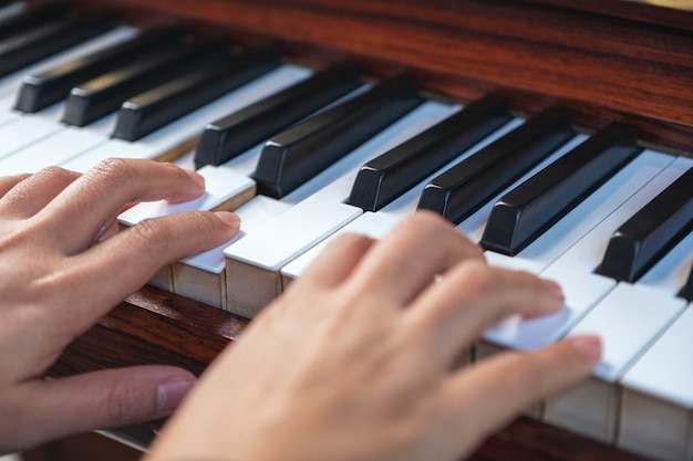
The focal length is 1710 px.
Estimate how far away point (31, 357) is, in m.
0.535
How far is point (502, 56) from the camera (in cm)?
66.7
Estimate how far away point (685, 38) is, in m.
0.613
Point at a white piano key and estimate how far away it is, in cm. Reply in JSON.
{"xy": [189, 124], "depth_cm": 68.3}
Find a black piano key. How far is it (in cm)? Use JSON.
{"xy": [90, 67], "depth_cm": 73.3}
